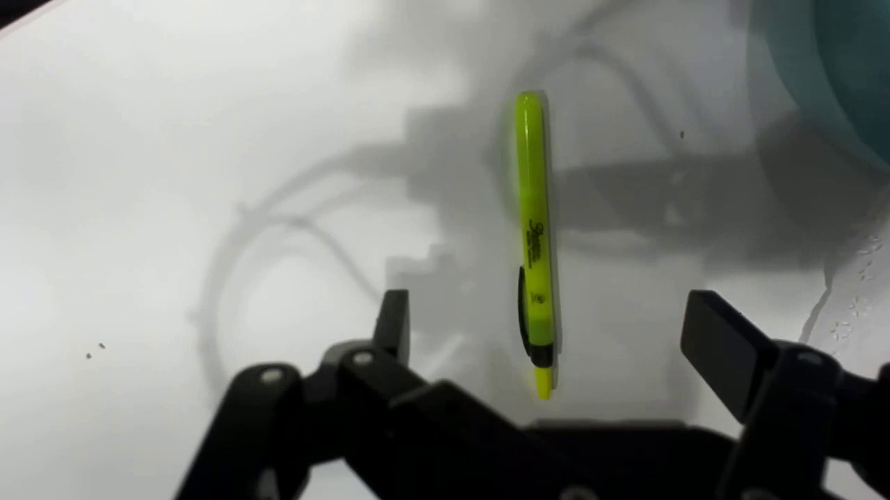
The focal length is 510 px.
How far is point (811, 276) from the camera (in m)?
0.264
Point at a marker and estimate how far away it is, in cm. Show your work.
Pixel: (536, 289)
Edge pixels: (527, 92), (539, 397)
Size in pixels = √((539 - 527)² + (397 - 92)²) = 305 px
True size ≈ 15.9 cm
Depth = focal length · true size / size in pixels = 510 · 15.9 / 305 = 26.6 cm
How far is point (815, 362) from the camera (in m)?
0.113
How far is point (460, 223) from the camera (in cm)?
25.2
